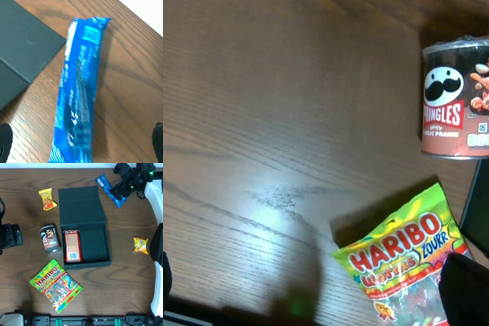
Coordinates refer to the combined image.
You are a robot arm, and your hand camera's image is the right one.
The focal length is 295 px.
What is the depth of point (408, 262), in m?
0.324
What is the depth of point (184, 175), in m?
0.349
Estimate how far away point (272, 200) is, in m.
0.349
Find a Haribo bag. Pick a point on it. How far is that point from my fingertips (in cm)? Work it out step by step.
Where the fingertips would meet: at (299, 267), depth ~ 9.5 cm
Haribo bag: at (408, 263), depth ~ 32.4 cm
Ahead = object depth - fingertip depth = 32.4 - 9.5 = 22.9 cm
Right of the fingertips ~ 11.9 cm
Down from the fingertips ~ 7.6 cm
Straight-line distance = sqrt(ahead**2 + right**2 + down**2) = sqrt(22.9**2 + 11.9**2 + 7.6**2) = 26.9 cm
